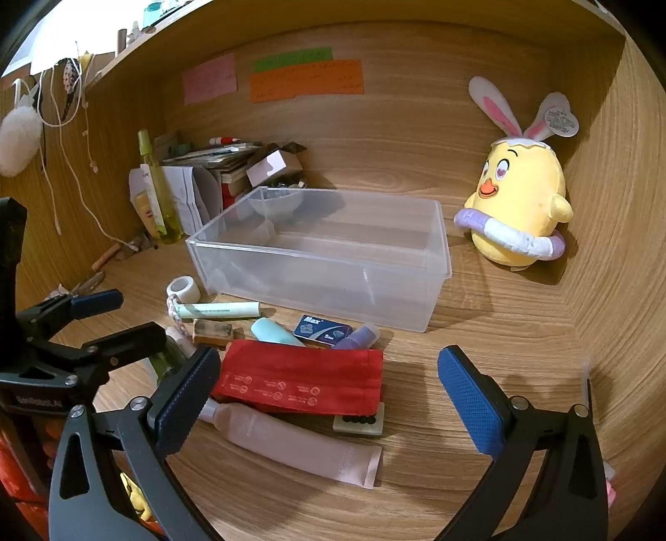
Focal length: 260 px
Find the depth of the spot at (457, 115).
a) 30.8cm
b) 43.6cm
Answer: a) 30.8cm
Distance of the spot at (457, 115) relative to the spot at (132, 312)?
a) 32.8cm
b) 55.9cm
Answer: b) 55.9cm
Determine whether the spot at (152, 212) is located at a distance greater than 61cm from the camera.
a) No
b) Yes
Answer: a) No
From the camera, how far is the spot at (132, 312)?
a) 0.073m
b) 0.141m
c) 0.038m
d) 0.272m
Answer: d) 0.272m
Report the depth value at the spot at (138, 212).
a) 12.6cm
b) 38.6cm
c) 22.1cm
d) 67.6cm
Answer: b) 38.6cm
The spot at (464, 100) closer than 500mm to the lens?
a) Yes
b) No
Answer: a) Yes
